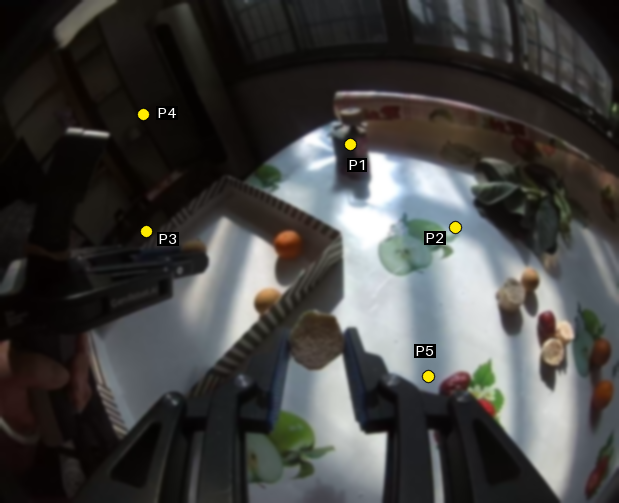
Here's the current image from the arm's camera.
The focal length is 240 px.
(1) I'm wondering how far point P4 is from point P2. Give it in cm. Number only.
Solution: 197.0
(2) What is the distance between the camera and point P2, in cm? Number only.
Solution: 24.6
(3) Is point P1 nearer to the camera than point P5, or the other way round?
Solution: point P5
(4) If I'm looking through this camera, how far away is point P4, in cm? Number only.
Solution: 110.3
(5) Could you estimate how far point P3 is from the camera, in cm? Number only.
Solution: 133.4
